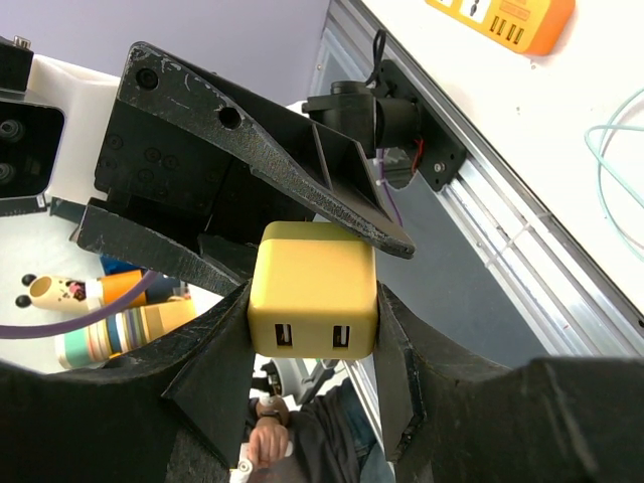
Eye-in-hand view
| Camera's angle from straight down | 66° |
